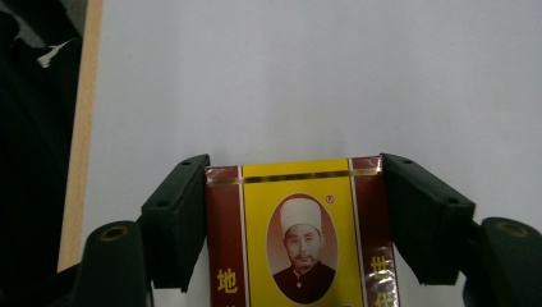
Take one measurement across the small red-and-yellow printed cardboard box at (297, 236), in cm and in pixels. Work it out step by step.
True size ~ 5.1 cm
Edge pixels: (207, 242), (388, 231)
Size in pixels = sqrt((388 - 207)**2 + (242 - 231)**2) = 181 px
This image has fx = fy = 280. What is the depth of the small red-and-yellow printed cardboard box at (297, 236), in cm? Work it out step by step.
Depth = focal length * true size / size in pixels = 280 * 5.1 / 181 = 7.9 cm
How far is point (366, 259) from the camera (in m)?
0.076
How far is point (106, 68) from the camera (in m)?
0.119
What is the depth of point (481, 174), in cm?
12.4
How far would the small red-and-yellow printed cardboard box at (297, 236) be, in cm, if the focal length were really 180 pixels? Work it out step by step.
Depth = focal length * true size / size in pixels = 180 * 5.1 / 181 = 5.1 cm
